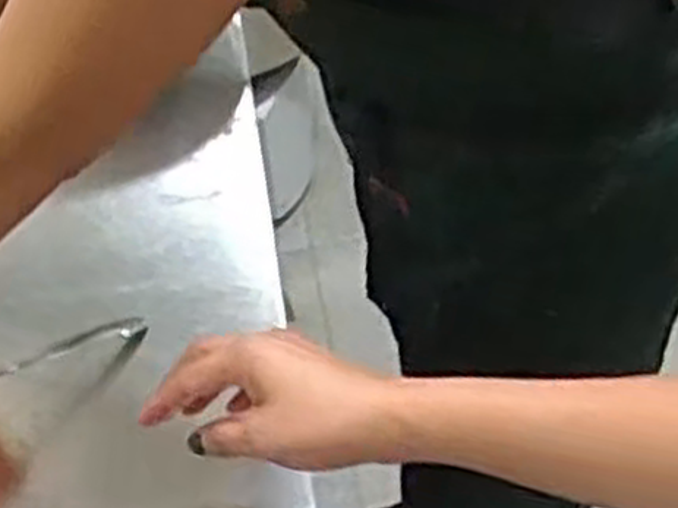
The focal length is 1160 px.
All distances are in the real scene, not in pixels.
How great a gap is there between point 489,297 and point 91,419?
312 millimetres

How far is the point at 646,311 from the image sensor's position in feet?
2.785

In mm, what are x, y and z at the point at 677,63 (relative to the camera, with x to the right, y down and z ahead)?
(201, -115, 719)

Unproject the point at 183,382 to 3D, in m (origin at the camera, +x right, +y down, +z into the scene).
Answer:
(-0.076, 0.062, 0.558)

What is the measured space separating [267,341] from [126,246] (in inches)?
11.43

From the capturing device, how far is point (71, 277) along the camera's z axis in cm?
79.3

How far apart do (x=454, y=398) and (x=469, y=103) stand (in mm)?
273

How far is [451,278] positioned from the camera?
0.865 metres

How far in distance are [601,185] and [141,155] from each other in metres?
0.365

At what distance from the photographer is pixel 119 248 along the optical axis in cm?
80.8

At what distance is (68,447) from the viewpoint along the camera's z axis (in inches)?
27.58

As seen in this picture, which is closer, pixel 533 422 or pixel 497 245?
pixel 533 422

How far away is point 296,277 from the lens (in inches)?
73.16

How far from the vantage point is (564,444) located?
483mm

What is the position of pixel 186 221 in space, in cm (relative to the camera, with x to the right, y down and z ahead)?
(-11.3, -2.4, 84.9)

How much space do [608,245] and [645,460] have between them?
36.0cm

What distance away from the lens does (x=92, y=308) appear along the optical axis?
0.788 m

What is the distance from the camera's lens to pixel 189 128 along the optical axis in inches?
37.68

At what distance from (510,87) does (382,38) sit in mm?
85
